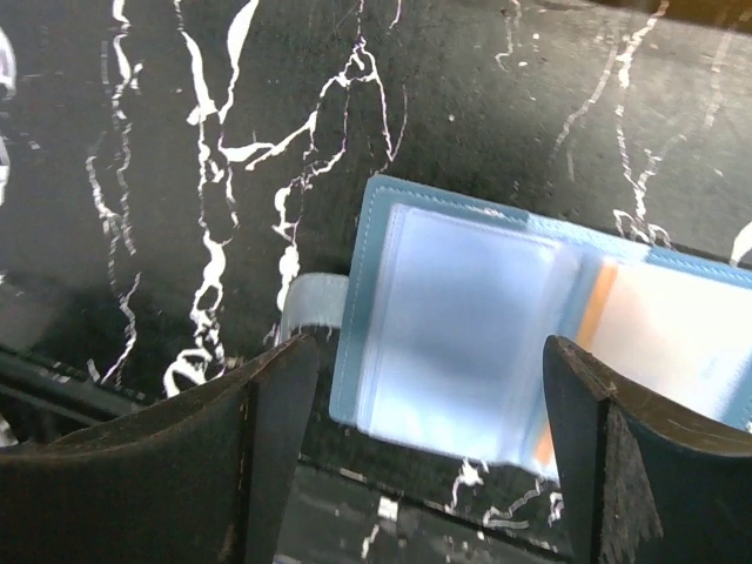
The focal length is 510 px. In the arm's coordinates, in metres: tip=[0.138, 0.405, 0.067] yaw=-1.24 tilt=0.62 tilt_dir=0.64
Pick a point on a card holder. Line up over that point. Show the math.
Card holder: at (482, 276)
Where the gripper would land: (453, 305)
Offset right in the image ≈ 0.010 m
Offset up in the image ≈ 0.011 m
Image right, in the arm's axes = (cos(yaw), sin(yaw)) = (cos(-1.24), sin(-1.24)) = (0.325, -0.946)
Image up, in the arm's axes = (-sin(yaw), cos(yaw)) = (0.946, 0.325)
Move = offset right × image right + offset up × image up = 0.010 × (0.325, -0.946) + 0.011 × (0.946, 0.325) = (0.014, -0.006) m
Goal = tip + move = (0.138, 0.405) + (0.014, -0.006) = (0.152, 0.399) m
Distance to move = √(0.014² + (-0.006)²) = 0.015 m
Already lined up (within 0.02 m)? 0.015 < 0.02, so yes
